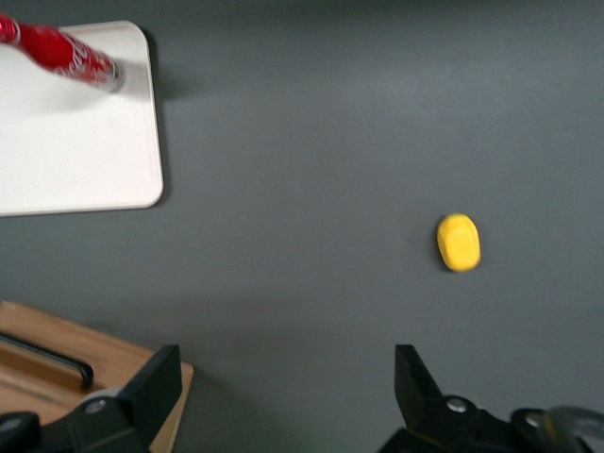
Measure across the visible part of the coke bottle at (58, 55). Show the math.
True span ≈ 5.0 cm
Edges: (51, 72), (68, 34)
Span in the image = √((68 - 51)² + (72 - 34)²) = 42 px
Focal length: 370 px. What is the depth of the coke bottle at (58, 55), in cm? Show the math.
Depth = focal length × true span / span in the image = 370 × 5.0 / 42 = 44.0 cm
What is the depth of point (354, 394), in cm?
59.5
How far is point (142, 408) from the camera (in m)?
0.11
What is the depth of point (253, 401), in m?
0.61
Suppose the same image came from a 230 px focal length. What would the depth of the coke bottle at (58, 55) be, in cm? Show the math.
Depth = focal length × true span / span in the image = 230 × 5.0 / 42 = 27.4 cm
